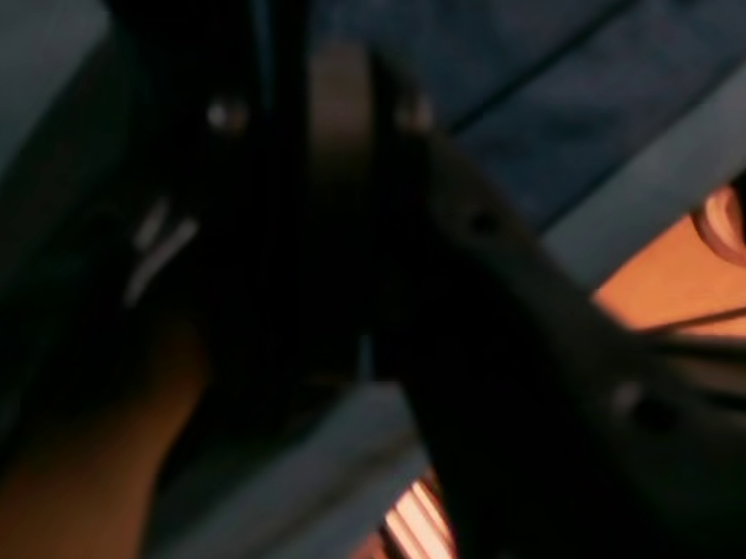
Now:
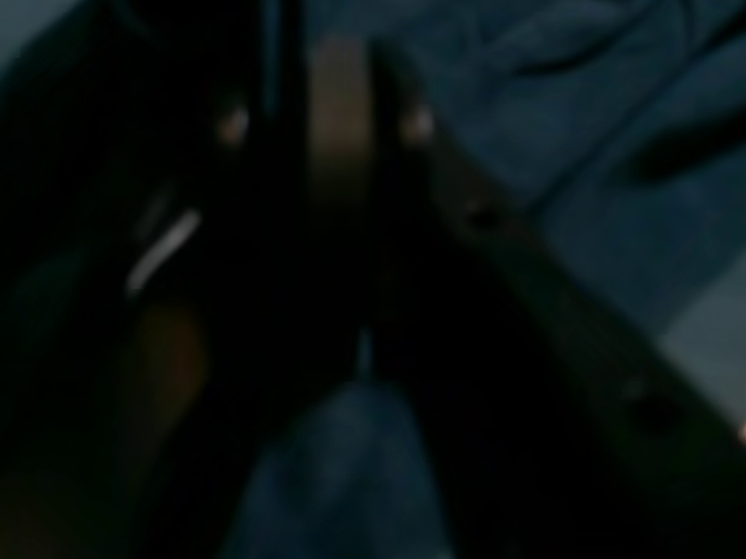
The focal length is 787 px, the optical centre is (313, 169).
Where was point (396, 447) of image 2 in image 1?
[682, 21]
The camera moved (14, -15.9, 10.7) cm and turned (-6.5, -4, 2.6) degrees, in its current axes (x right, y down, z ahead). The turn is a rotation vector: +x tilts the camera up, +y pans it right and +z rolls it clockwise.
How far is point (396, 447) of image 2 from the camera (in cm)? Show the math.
In image 1: (682, 21)
Lens distortion: small
Without the rotation = (682, 21) rotated by (6.5, 4, -2.6) degrees = (754, -101)
Shift in y = -101 - 447 = -548 px
Pixels from centre = -101 - 169 = -270 px
Depth = (focal length * move down - pixels from centre * move ahead) / shift = (787 * (-15.9) - (-270) * 10.7) / (-548) = (-12513.3 - (-2889)) / (-548) = -9624.3 / (-548) = 17.6 cm
